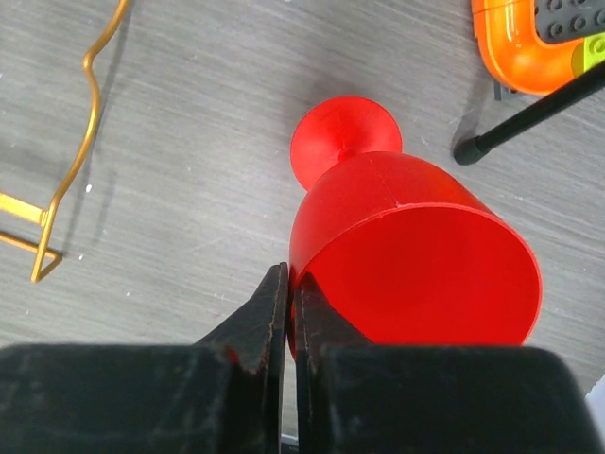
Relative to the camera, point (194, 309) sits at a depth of 366 millimeters.
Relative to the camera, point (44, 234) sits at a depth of 282 millimeters.
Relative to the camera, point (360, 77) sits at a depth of 303 millimeters.
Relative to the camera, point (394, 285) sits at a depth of 167 millimeters.
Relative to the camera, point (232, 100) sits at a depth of 304 millimeters.
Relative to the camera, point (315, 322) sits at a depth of 91 millimeters.
